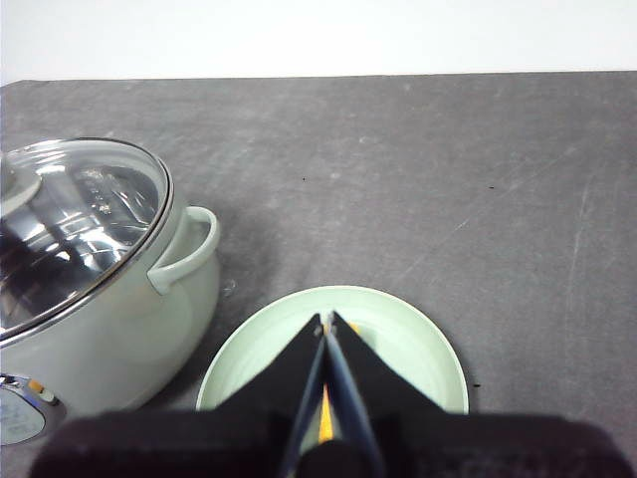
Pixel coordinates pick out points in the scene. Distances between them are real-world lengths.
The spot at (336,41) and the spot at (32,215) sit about 532 millimetres from each other.
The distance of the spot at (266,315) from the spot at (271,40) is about 560 millimetres.
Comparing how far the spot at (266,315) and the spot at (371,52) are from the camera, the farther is the spot at (371,52).
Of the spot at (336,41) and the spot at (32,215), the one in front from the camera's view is the spot at (32,215).
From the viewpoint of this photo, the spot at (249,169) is 619 millimetres away.
